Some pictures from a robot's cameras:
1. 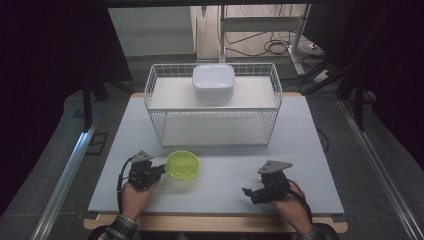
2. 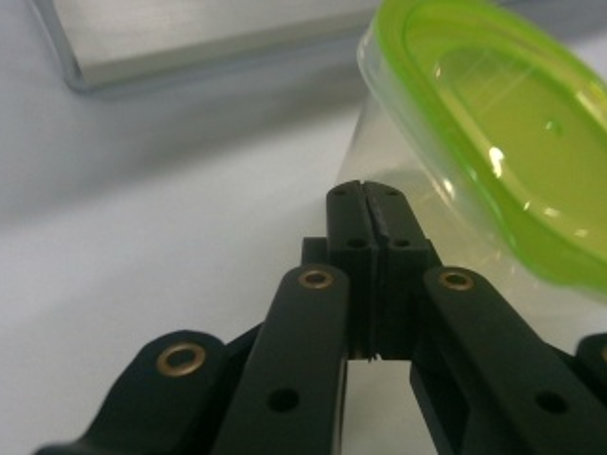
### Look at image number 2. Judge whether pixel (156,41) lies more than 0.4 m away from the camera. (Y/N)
N

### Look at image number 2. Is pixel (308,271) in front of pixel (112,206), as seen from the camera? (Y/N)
Y

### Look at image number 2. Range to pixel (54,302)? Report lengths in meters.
About 0.124 m.

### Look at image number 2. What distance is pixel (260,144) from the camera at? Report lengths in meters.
Depth: 0.165 m.

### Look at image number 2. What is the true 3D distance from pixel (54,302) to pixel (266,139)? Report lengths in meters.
Estimated: 0.091 m.

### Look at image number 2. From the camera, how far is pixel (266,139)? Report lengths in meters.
Depth: 0.167 m.

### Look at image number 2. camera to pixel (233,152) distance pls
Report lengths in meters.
It's 0.161 m away.

